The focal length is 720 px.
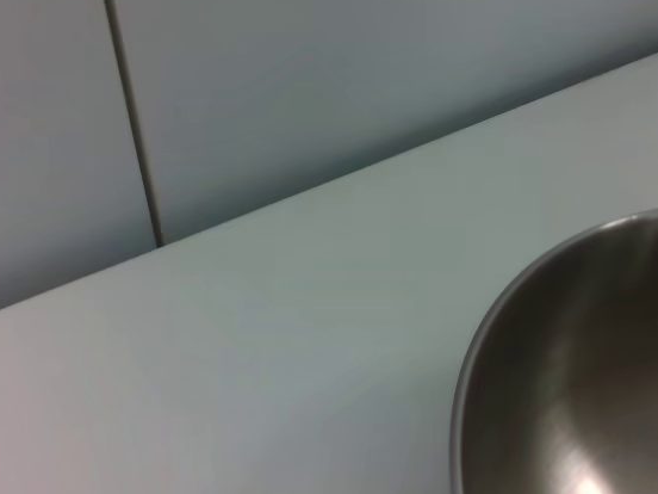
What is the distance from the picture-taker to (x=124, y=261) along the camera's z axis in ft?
1.132

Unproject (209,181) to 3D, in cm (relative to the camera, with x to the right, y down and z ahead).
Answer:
(-6.0, -3.2, 36.0)

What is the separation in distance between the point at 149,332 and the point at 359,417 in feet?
0.325

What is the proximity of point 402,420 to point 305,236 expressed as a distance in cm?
10.8

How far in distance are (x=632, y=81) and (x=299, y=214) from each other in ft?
0.759

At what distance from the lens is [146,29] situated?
0.944 feet

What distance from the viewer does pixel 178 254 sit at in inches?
13.72

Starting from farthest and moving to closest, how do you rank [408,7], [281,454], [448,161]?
[448,161] → [408,7] → [281,454]

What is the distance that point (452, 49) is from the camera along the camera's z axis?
395 millimetres

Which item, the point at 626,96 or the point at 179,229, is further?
the point at 626,96

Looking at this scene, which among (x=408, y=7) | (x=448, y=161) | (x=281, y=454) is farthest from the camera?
(x=448, y=161)

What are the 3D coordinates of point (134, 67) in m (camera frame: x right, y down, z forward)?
(-0.079, -0.073, 0.296)

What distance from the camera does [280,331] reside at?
0.320 metres

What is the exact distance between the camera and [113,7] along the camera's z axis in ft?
0.904

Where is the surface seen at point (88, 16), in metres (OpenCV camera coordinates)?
(-0.090, -0.086, 0.272)

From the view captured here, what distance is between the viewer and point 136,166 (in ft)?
1.078

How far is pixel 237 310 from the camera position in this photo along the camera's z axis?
12.85 inches

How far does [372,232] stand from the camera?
0.362 m

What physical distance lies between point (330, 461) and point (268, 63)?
0.177 m

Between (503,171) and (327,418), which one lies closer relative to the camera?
(327,418)

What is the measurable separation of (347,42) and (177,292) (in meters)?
0.144

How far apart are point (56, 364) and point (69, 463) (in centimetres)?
4.7

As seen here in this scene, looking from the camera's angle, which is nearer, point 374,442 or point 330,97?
point 374,442
